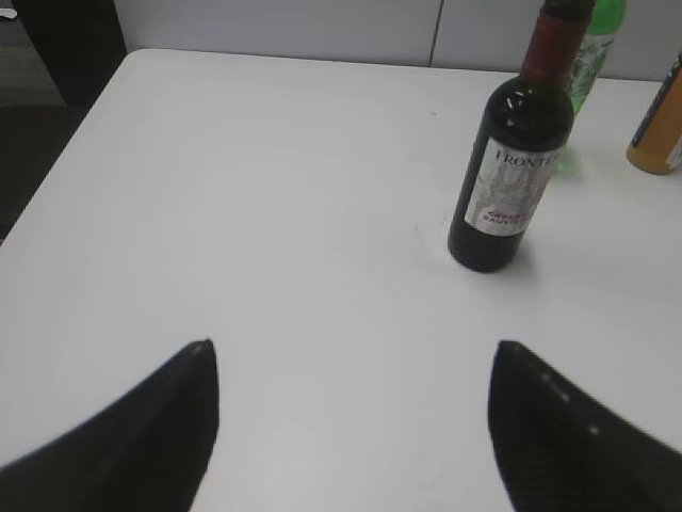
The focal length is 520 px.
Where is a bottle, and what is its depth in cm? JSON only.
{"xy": [526, 123], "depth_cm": 34.4}
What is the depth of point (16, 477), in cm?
6.8
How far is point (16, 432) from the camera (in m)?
0.347
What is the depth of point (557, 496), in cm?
8.6
